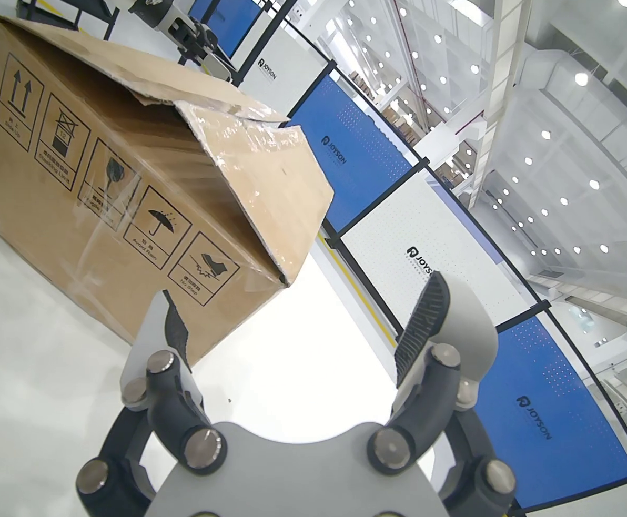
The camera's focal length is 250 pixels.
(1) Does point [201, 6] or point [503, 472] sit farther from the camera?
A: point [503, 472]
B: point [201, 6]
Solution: B
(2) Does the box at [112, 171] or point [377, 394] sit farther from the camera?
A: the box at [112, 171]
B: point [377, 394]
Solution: B
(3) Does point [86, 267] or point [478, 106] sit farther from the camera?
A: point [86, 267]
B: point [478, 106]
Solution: B
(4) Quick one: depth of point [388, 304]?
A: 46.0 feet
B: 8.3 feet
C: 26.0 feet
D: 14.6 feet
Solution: B
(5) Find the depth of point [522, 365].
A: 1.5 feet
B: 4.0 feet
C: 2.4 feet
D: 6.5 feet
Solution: D
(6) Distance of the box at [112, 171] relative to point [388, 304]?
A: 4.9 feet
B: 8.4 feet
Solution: B
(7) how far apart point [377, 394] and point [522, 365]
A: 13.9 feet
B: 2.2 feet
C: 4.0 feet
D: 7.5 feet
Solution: D
